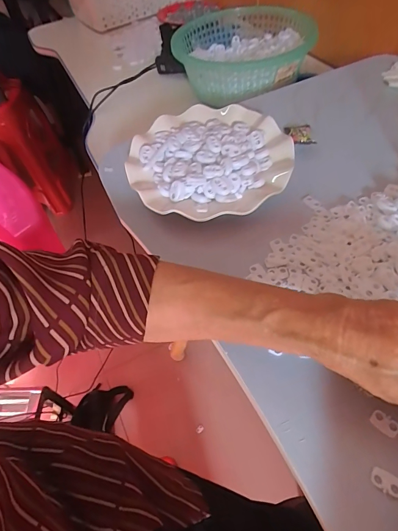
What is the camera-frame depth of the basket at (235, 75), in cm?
56.8
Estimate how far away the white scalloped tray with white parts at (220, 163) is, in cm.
38.6
